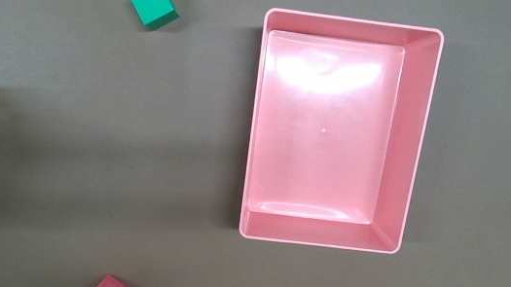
### What depth would a depth sensor at the camera report for the pink bin?
around 60.4 cm

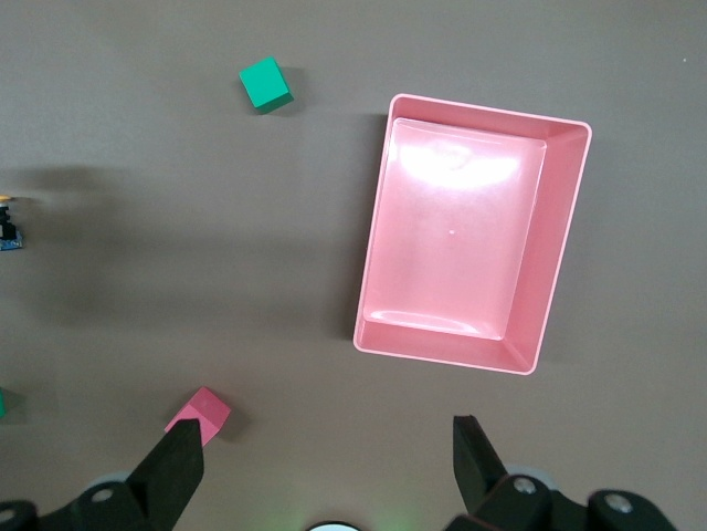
### What depth would a depth sensor at the camera report for the pink bin?
around 60.7 cm

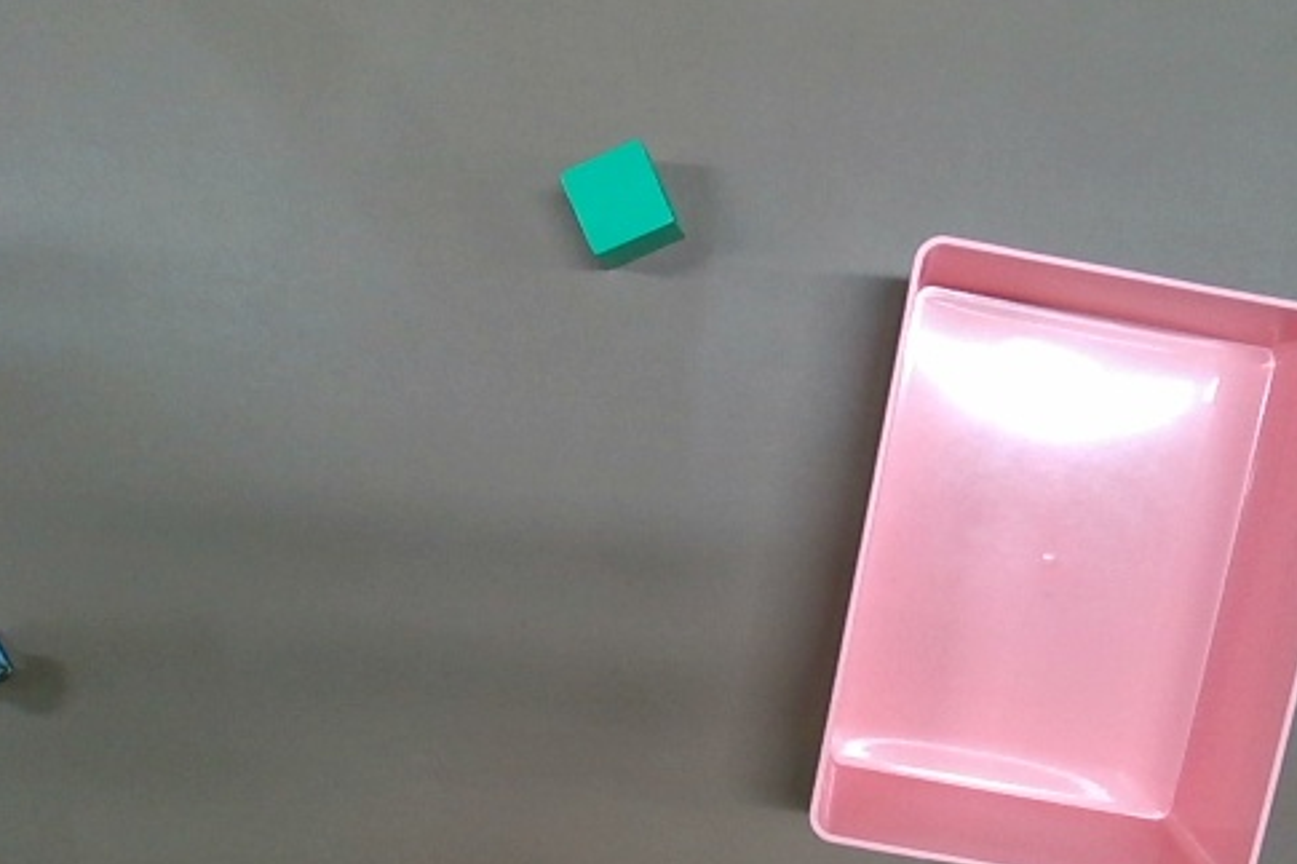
### What depth would a depth sensor at the camera report for the green cube at [619, 201]?
around 56.2 cm

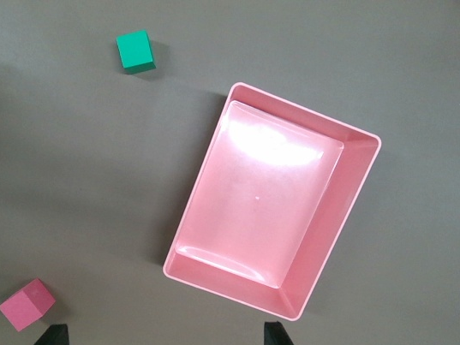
### What depth would a depth sensor at the camera report for the green cube at [134, 44]?
around 51.8 cm

